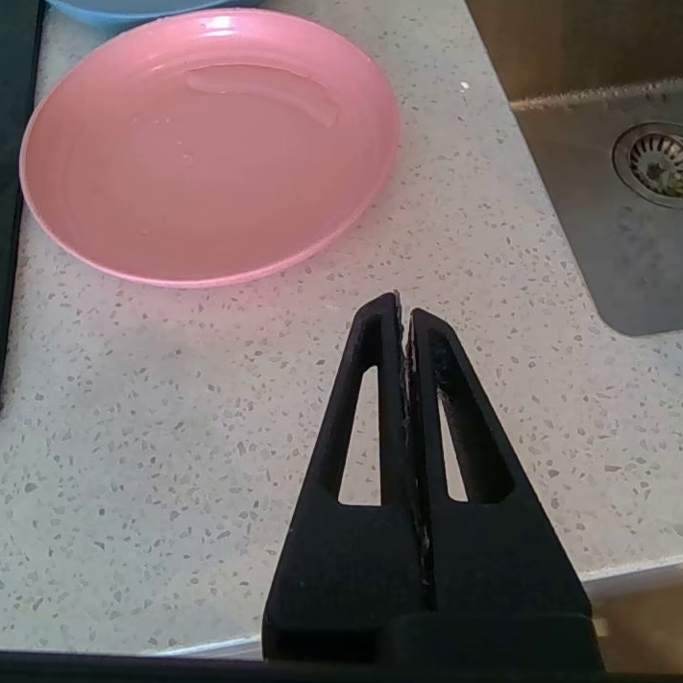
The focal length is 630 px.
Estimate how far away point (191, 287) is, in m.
0.305
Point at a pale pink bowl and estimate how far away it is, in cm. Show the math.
Position in the image: (209, 146)
Edge pixels: (25, 194), (394, 102)
Apparent size = √((394 - 25)² + (194 - 102)²) = 380 px
Real size ≈ 19.7 cm
Distance from the camera = focal length · real size / apparent size = 630 · 19.7 / 380 = 32.7 cm
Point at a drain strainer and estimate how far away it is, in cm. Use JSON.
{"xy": [670, 165], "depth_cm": 63.8}
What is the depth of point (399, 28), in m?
0.402
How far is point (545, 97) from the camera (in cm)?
66.6
